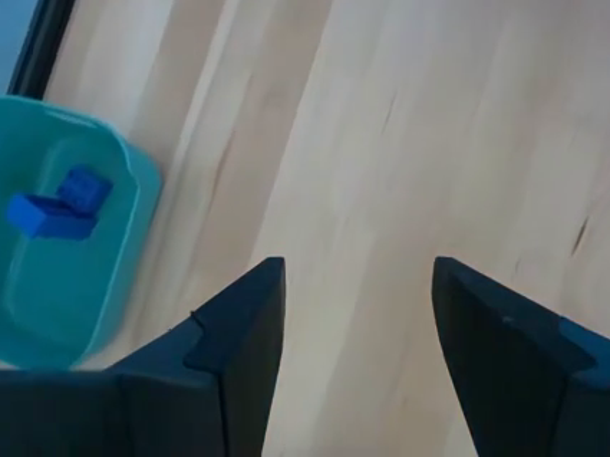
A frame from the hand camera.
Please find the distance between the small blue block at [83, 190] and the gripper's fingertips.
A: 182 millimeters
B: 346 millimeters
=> B
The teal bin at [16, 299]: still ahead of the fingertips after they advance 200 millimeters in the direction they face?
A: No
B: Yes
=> B
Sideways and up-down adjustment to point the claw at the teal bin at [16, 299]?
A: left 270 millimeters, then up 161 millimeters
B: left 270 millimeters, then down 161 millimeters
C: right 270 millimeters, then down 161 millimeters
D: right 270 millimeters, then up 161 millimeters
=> B
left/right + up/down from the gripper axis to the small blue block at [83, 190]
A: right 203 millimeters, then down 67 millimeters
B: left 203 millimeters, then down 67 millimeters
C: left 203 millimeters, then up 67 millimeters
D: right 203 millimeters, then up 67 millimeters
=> B
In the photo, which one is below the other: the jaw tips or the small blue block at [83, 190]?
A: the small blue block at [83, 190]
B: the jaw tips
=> B
